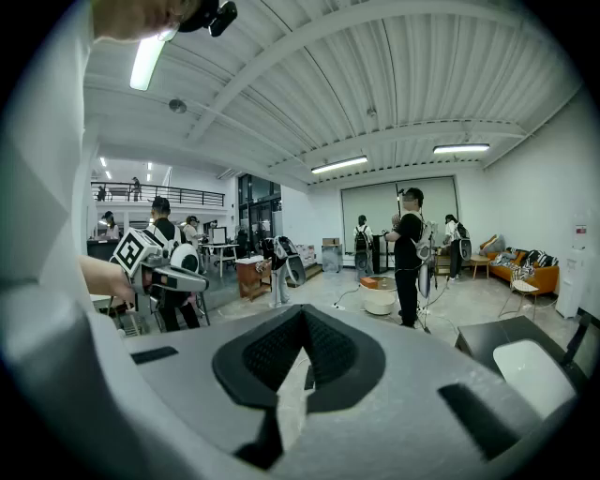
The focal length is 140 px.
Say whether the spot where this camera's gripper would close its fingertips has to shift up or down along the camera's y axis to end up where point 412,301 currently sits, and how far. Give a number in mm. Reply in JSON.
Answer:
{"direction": "down", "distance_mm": 701}

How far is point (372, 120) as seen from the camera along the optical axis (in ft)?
5.783

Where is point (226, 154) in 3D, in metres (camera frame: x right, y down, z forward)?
(-1.452, -1.585, 2.382)

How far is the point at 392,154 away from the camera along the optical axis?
9.156ft

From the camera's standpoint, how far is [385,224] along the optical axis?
13.142 ft

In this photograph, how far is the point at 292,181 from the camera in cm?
433.8

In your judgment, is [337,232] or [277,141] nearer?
[277,141]

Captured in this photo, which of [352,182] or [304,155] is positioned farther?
[352,182]

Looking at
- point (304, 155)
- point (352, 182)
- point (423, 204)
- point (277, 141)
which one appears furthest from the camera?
point (352, 182)

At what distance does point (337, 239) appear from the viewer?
464.5 centimetres

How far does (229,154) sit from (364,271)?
3990 millimetres

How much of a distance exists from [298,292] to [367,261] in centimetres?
175.9

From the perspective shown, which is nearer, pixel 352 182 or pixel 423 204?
pixel 423 204

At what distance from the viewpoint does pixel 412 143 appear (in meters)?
2.220

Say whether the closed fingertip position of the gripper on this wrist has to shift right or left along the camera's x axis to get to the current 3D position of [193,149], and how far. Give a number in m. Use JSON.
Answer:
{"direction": "left", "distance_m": 1.788}

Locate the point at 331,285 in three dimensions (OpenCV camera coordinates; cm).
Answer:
(73.1, 119.3, 318.4)

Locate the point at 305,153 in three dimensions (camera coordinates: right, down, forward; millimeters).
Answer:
(106, -1798, 2871)

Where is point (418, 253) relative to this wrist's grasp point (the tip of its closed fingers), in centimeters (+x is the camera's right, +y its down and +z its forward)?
(126.7, 14.8, 114.0)

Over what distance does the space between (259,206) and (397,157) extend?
18.487ft

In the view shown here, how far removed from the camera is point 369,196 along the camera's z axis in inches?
167.18

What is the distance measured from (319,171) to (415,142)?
7.266 ft

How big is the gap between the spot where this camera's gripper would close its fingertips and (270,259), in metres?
2.200

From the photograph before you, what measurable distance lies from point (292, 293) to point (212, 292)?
5.229 ft

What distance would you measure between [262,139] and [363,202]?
3.597 metres

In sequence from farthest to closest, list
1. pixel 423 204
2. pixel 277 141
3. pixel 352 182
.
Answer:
pixel 352 182, pixel 423 204, pixel 277 141

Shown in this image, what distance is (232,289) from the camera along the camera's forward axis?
8.633 feet

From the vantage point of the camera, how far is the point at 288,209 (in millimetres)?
5873
